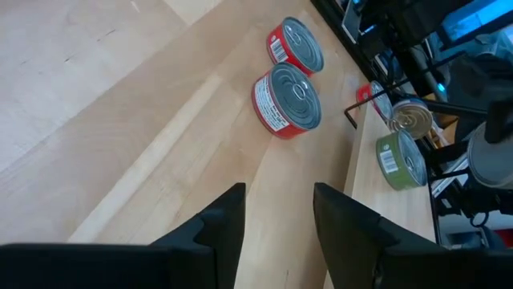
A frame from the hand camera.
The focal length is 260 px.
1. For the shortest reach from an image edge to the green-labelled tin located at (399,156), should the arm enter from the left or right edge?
right
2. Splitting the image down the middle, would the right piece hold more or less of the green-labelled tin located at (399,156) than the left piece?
more
